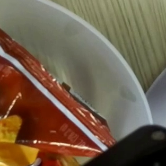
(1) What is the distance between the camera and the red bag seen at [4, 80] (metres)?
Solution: 0.209 m
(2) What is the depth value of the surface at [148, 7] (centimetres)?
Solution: 28.9 cm
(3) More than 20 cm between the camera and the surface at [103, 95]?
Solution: yes
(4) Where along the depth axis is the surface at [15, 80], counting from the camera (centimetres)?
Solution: 21.0 cm
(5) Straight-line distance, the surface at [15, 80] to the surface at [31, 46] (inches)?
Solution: 3.0 in
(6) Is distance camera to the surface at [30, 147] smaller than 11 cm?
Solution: no
